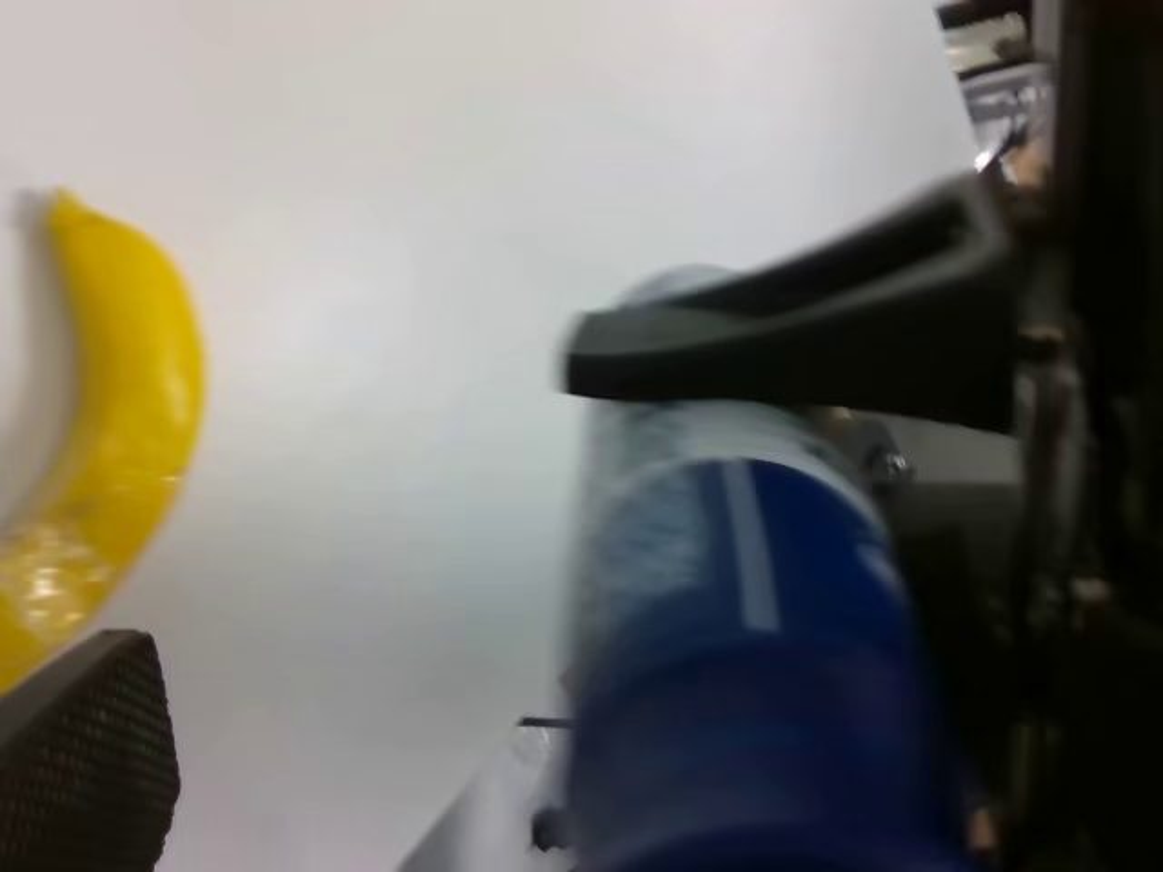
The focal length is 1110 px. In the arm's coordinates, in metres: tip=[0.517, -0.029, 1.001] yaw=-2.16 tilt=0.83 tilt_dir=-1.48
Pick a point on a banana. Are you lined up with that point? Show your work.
Banana: pixel (106, 491)
Going straight down, the gripper lands at: (25, 602)
Gap right in the picture ~ 0.022 m
Gap up in the picture ~ 0.030 m
Picture right, in the arm's axes = (cos(yaw), sin(yaw)) = (cos(-2.16), sin(-2.16)) = (-0.556, -0.831)
Picture up, in the arm's axes = (-sin(yaw), cos(yaw)) = (0.831, -0.556)
Move = gap right * picture right + gap up * picture up = 0.022 * (-0.556, -0.831) + 0.030 * (0.831, -0.556) = (0.013, -0.035) m
New position = tip + move = (0.517, -0.029) + (0.013, -0.035) = (0.530, -0.064) m
Distance to move = sqrt(0.013**2 + (-0.035)**2) = 0.037 m
Lined up (within 0.02 m)? 0.037 >= 0.02, so no
